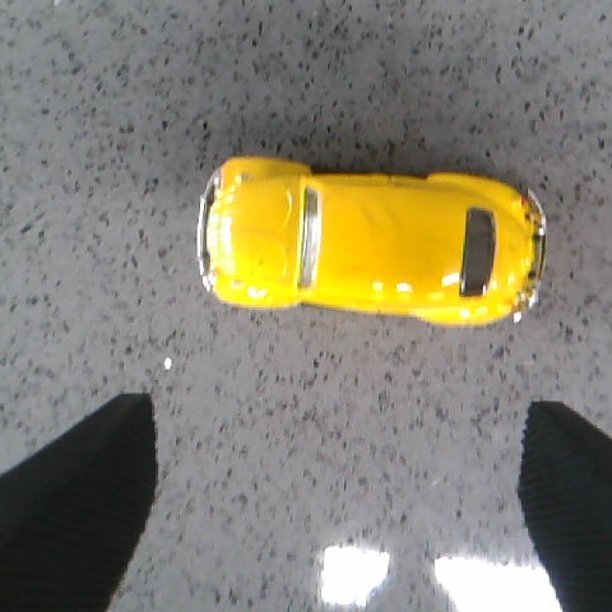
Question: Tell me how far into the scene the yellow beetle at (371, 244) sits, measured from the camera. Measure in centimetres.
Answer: approx. 18.1 cm

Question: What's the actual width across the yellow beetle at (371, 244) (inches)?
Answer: approx. 1.6 in

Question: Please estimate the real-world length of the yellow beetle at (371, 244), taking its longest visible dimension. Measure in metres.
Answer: approx. 0.111 m

